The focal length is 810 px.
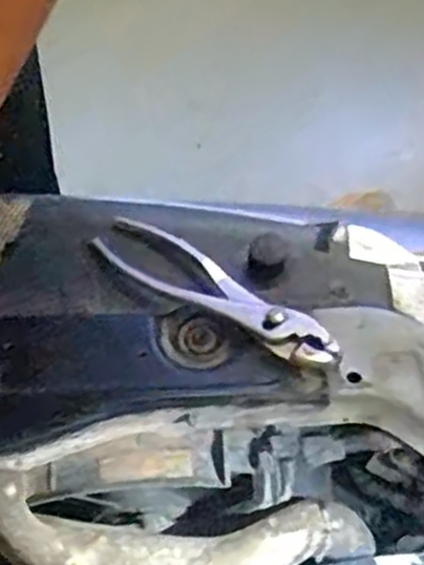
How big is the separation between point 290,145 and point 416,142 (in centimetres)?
26.3

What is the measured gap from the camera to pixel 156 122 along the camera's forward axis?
1.75m

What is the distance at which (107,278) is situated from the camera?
22.40 inches

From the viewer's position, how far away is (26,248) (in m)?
0.58

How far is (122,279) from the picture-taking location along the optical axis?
1.866 feet

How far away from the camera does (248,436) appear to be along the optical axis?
58.5 cm

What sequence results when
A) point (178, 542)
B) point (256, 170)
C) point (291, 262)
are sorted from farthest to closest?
1. point (256, 170)
2. point (291, 262)
3. point (178, 542)

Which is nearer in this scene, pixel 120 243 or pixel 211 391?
pixel 211 391

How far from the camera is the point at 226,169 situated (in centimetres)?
175.6

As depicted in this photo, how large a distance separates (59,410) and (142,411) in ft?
0.17

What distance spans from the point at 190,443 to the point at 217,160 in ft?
4.03

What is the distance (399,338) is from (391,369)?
0.02 meters

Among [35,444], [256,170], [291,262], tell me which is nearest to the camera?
[35,444]

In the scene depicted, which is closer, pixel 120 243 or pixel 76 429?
pixel 76 429

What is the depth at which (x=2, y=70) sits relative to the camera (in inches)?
18.95

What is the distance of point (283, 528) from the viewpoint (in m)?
0.54

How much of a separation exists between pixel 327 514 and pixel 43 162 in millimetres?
525

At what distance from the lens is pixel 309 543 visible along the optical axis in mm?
548

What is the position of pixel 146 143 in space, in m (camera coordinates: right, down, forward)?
(-0.139, -0.288, 1.741)

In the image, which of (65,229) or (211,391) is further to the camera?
(65,229)

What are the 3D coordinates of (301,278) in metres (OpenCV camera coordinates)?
(0.063, -0.001, 0.582)

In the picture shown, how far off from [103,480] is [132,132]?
1267 millimetres

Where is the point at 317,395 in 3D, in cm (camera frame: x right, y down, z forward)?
(6.6, 7.1, 50.0)
